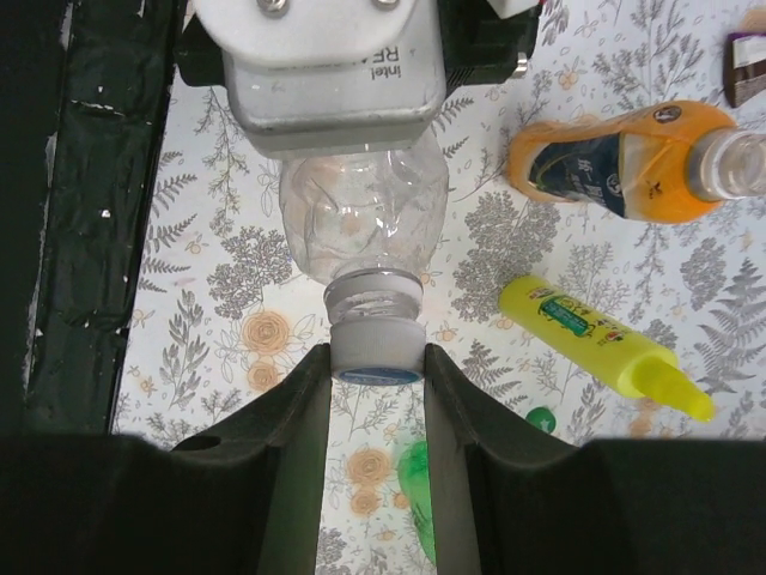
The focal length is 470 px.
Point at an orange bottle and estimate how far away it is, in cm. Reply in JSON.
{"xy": [663, 162], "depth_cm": 23.5}
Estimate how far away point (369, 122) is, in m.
0.09
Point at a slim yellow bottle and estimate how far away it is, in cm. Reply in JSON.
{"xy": [639, 368], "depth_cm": 28.0}
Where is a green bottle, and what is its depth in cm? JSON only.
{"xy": [413, 464], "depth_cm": 44.1}
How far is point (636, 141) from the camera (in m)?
0.25
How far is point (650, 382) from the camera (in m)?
0.27
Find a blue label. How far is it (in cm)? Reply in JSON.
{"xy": [572, 170], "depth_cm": 30.8}
